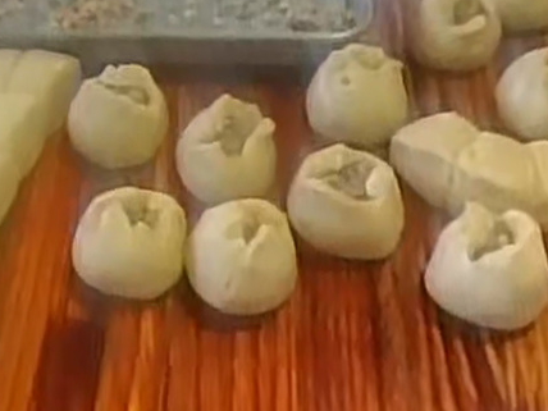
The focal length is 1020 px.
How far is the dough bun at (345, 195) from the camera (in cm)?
71.3
